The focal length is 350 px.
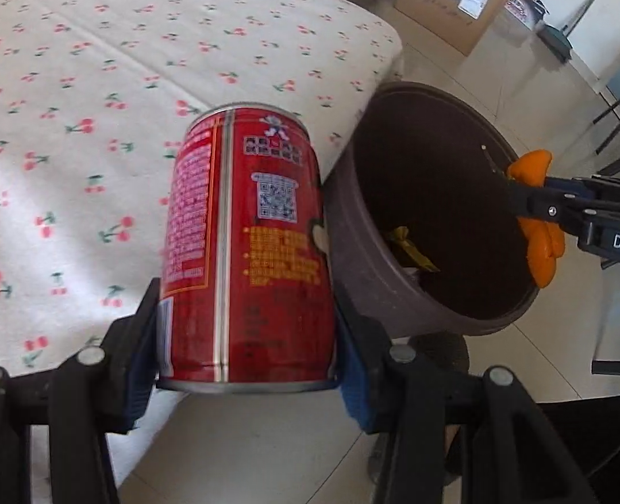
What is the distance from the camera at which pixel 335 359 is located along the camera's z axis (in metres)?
0.095

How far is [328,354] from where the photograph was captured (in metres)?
0.092

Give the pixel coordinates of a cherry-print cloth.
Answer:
(29, 96)

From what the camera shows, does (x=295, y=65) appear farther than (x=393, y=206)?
No

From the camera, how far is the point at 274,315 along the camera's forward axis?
0.273 feet

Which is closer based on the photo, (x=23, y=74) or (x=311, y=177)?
(x=311, y=177)

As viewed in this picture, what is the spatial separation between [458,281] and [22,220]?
478 mm

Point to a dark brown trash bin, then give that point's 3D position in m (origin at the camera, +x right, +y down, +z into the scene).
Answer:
[381,304], at (0.058, 0.043, 0.281)

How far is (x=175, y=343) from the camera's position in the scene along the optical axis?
0.081m

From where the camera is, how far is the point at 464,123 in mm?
371

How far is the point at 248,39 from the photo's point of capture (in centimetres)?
24.3

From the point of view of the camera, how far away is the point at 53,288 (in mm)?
138

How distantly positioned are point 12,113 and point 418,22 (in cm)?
124.9

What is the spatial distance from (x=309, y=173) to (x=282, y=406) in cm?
43.5

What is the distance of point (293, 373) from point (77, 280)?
0.119 m

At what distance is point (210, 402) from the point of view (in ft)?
1.408

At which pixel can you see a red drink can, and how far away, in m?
(245, 240), 0.084 m

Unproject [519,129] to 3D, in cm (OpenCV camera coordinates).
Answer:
(70.8, -36.0, 96.7)

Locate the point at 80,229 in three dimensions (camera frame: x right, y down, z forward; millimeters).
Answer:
(-111, -8, 146)

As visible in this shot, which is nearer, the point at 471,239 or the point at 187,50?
the point at 187,50
